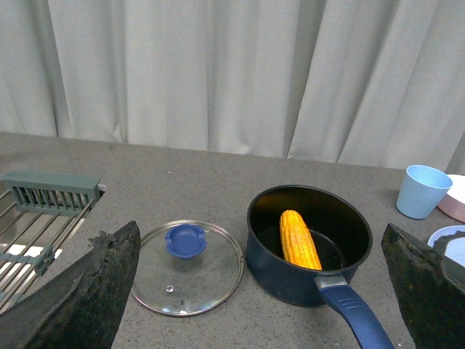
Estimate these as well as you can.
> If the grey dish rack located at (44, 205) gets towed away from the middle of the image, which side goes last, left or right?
Right.
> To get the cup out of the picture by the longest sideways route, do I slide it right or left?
Left.
